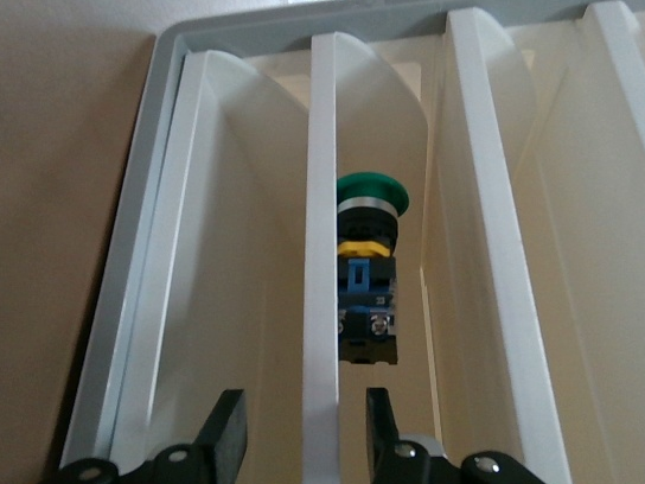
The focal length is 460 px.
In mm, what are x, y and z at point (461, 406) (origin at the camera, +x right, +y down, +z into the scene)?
(70, 82, 227)

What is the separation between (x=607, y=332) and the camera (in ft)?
0.647

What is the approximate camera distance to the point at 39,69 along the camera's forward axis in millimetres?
155

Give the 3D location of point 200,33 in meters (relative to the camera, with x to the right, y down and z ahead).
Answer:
(-0.061, -0.105, 0.232)

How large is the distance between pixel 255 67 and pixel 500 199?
15.0cm

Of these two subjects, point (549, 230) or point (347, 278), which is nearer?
point (347, 278)

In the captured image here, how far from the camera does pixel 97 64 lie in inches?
7.33

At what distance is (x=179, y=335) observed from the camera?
0.627ft

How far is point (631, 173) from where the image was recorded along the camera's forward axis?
0.593 ft

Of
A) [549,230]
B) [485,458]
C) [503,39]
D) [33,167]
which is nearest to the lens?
[485,458]

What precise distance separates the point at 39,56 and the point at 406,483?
0.560 ft

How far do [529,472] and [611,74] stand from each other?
17.4 centimetres

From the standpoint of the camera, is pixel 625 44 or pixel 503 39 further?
pixel 503 39

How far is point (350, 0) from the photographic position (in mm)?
226

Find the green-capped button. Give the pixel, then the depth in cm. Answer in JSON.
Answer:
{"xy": [368, 272], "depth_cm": 17.9}

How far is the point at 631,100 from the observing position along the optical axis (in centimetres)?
18.3

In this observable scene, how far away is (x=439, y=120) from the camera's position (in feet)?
0.803

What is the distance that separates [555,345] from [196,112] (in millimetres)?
222
